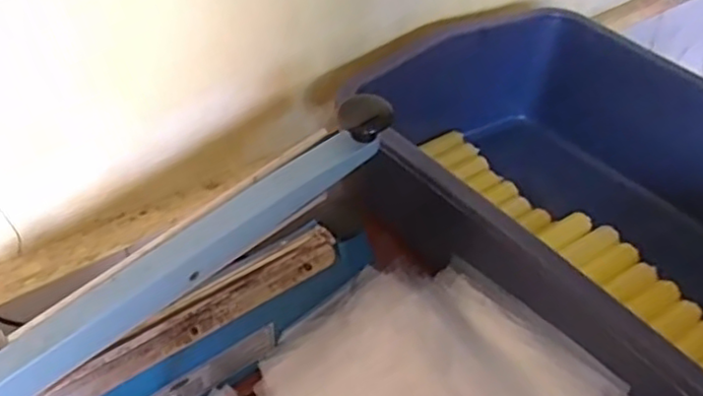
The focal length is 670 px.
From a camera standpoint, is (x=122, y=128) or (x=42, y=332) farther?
(x=122, y=128)

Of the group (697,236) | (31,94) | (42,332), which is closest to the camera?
(42,332)

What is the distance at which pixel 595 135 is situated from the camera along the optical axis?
0.864 meters

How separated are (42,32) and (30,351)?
0.841ft

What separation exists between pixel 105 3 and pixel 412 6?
14.34 inches

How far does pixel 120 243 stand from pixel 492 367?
36.7cm

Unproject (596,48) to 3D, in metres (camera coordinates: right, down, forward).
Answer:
(0.281, -0.173, 0.843)

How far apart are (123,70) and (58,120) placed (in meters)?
0.073

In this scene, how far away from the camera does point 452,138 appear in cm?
86.1

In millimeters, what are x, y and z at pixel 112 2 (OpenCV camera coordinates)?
(-202, -163, 555)

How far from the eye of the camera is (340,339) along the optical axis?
1.984 feet

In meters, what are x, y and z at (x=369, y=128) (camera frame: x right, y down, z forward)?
(0.012, -0.054, 0.548)

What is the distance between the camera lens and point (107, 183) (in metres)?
0.636

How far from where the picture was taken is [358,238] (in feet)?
2.079

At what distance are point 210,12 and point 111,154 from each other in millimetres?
162

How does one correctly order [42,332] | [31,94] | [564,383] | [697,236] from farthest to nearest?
1. [697,236]
2. [564,383]
3. [31,94]
4. [42,332]

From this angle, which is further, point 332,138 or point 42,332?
point 332,138

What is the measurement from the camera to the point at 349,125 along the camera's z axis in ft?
1.795

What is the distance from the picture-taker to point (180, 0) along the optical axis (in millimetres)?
593

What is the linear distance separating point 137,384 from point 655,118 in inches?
24.97

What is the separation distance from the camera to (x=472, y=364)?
0.606 meters

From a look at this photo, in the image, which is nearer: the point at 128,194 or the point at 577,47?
the point at 128,194

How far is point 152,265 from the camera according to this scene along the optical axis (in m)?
0.483
